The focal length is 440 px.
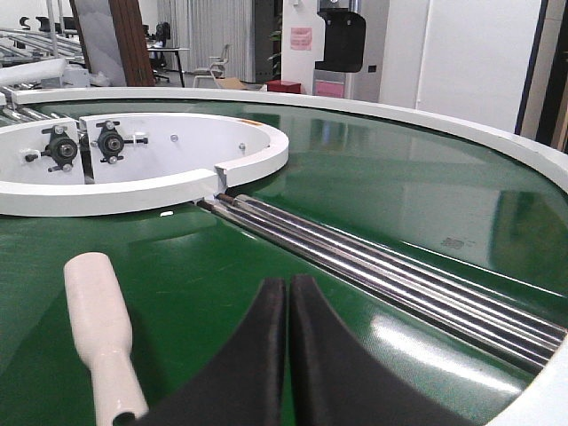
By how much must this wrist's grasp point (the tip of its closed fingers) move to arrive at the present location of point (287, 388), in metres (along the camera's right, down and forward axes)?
(0.002, 0.103, 0.184)

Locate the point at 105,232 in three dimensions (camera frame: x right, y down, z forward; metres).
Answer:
(-0.229, 0.047, 0.564)

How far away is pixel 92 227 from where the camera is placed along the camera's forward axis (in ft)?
1.885

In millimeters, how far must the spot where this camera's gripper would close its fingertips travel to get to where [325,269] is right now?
389

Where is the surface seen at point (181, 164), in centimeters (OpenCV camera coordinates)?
(-26.8, -8.4, 115.0)

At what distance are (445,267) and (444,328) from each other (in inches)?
4.89

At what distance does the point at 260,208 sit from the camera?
0.672m

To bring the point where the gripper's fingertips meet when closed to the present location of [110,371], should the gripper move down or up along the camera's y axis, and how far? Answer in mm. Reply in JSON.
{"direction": "down", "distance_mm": 78}

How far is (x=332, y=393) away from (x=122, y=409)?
0.206 m

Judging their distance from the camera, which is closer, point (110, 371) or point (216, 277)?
point (110, 371)

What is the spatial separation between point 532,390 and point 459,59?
138.76 inches

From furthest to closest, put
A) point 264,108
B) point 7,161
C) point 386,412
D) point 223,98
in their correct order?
1. point 223,98
2. point 264,108
3. point 7,161
4. point 386,412

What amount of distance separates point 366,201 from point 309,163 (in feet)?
0.748

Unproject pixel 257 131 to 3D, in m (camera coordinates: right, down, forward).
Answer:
(-0.060, -0.151, 1.019)

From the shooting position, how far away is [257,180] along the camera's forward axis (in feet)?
2.637

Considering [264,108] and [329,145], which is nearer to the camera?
[329,145]

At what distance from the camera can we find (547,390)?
274 mm

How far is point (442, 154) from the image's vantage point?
1.002 meters

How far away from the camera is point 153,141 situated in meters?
1.137

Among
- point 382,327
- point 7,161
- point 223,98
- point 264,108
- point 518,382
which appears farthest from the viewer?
point 223,98

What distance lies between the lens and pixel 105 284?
35.4 cm

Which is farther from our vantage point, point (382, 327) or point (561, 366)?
point (382, 327)

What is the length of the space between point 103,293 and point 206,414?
1.005 feet

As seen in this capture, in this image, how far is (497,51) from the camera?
10.450 ft

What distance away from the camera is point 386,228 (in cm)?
61.7

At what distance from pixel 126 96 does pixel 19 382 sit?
145.0cm

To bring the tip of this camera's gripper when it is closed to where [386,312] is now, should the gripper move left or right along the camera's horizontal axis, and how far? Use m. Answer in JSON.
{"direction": "right", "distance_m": 0.100}
